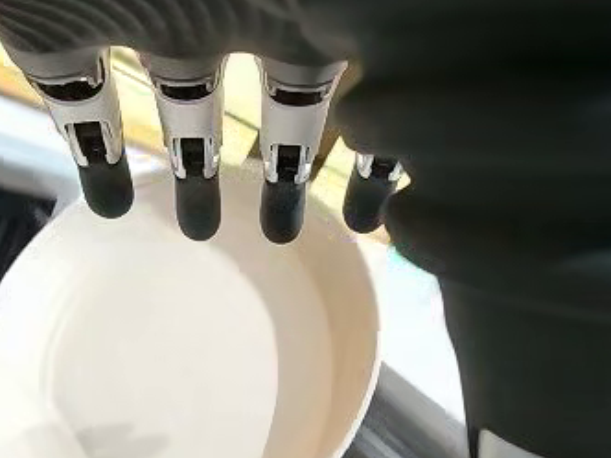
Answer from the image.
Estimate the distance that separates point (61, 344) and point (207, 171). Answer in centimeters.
~20.5 centimeters
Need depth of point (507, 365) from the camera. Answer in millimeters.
~73 millimeters
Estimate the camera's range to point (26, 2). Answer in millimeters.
~87 millimeters
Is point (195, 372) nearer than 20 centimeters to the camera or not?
No
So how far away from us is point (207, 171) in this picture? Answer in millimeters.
~162 millimeters
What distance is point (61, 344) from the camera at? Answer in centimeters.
~31.3 centimeters
